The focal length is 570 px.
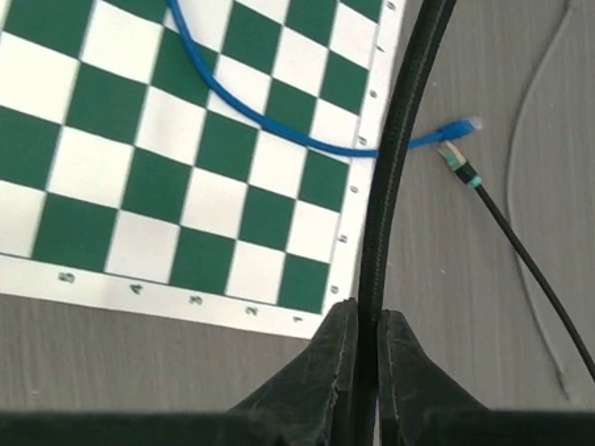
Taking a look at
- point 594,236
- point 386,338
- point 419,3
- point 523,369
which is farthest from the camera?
point 594,236

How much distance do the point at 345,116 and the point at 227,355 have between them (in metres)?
0.188

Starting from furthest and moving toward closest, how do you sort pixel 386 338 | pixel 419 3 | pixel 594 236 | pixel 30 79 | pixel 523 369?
pixel 594 236 → pixel 523 369 → pixel 419 3 → pixel 30 79 → pixel 386 338

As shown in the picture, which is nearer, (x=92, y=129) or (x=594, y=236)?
(x=92, y=129)

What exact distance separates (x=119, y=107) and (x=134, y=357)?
14.4cm

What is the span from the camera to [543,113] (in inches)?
21.05

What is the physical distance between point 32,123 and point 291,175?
15.5 cm

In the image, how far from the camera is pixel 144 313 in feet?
1.136

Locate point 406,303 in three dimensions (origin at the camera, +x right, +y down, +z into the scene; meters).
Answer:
(0.087, 0.064, 0.446)

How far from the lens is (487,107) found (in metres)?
0.496

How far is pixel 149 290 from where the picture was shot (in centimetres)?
34.8

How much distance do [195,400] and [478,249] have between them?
271 mm

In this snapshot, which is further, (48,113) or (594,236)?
(594,236)

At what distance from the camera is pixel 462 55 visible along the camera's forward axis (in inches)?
18.98

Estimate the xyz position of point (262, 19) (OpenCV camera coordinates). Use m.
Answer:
(-0.021, -0.134, 0.388)

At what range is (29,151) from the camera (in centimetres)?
32.1

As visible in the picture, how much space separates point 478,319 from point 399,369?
16.58 inches

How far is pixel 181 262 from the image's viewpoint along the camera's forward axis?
0.358 meters

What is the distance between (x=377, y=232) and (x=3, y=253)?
25.2 centimetres

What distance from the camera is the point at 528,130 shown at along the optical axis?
524 mm

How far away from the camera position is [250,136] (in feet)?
1.255

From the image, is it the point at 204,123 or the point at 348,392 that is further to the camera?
the point at 204,123

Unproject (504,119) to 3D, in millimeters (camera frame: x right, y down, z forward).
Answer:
(191, -96, 507)
